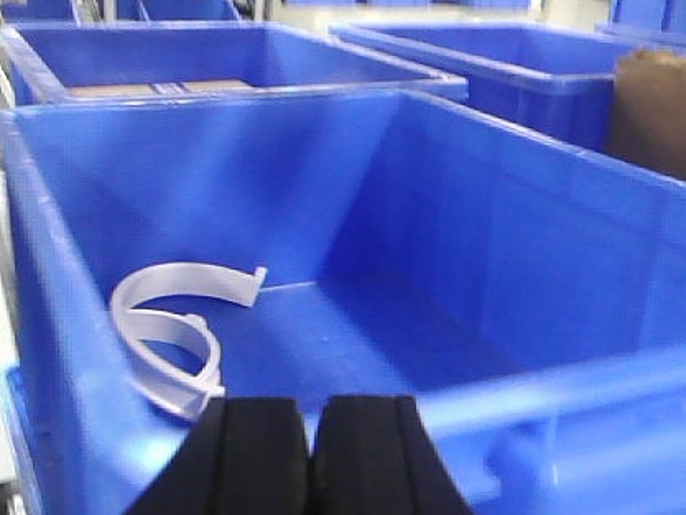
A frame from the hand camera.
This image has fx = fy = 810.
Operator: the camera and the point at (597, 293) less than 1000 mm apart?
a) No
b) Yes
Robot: b
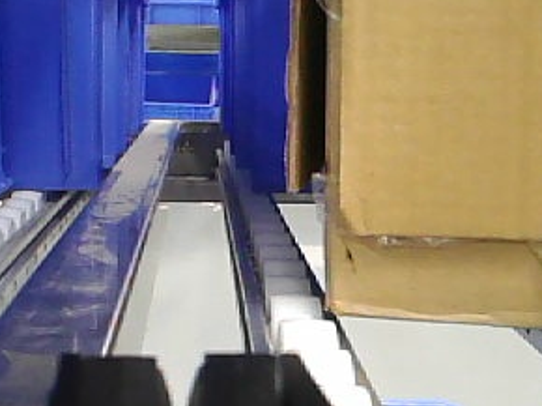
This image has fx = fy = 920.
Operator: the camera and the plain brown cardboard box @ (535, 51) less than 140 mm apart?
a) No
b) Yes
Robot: a
